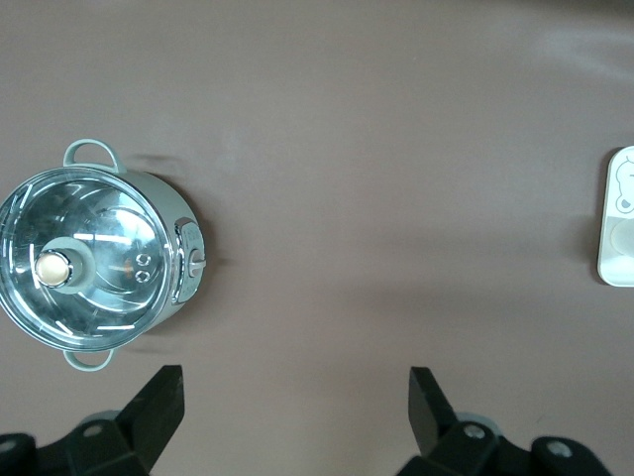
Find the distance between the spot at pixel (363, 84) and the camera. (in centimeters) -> 59.0 centimeters.
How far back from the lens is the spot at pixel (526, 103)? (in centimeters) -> 58.9 centimeters.
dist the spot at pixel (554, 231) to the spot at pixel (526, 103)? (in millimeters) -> 206 millimeters.
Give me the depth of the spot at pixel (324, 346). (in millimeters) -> 634 millimeters.
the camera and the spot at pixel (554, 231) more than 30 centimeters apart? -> Yes.
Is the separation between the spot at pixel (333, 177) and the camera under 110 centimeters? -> Yes.
